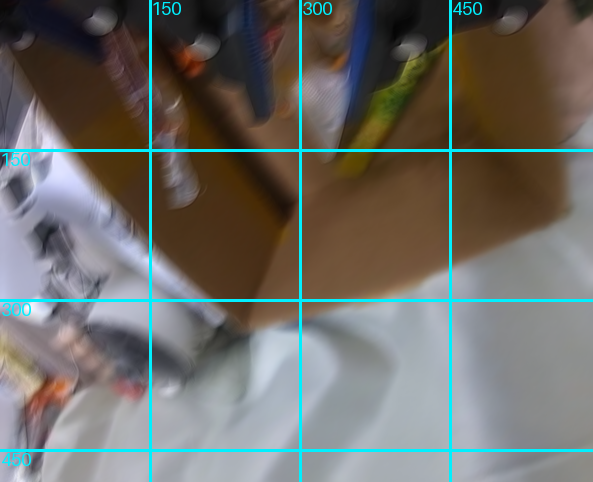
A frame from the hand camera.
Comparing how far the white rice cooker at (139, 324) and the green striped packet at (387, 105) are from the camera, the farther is the white rice cooker.
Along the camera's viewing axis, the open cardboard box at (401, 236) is 240mm out.
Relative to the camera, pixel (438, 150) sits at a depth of 285mm.
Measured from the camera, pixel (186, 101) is 283mm away.
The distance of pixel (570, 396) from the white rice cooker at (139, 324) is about 455mm.
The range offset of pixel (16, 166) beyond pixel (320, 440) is 158mm.
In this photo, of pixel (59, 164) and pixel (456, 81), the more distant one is pixel (59, 164).
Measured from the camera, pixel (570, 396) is 146mm away.
